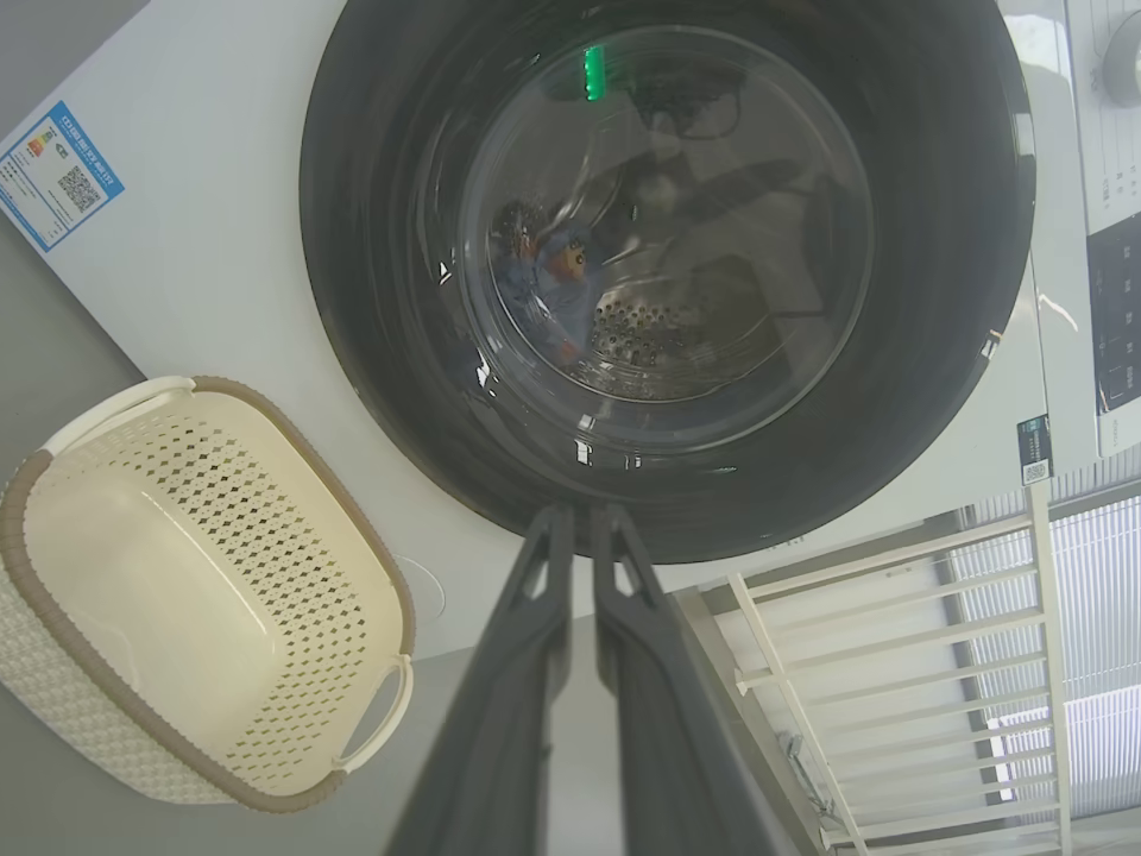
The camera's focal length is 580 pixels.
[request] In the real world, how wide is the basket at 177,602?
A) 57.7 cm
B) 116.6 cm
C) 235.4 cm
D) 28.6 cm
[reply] D) 28.6 cm
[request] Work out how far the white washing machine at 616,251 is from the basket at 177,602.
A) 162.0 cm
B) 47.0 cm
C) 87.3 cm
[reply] B) 47.0 cm
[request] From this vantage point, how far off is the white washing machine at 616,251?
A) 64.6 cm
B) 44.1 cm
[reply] B) 44.1 cm
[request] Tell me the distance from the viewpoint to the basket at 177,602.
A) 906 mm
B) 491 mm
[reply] B) 491 mm
